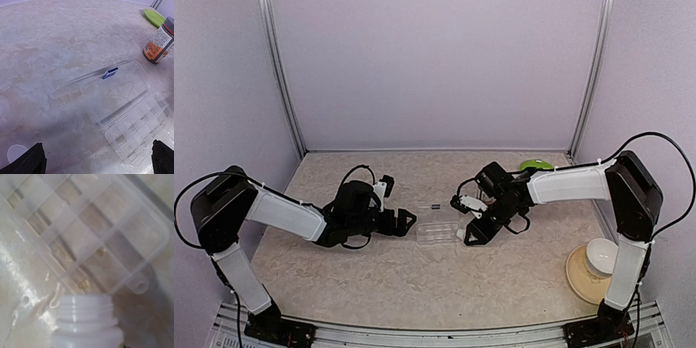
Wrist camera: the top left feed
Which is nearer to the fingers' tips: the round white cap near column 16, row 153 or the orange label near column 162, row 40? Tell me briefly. Go with the round white cap.
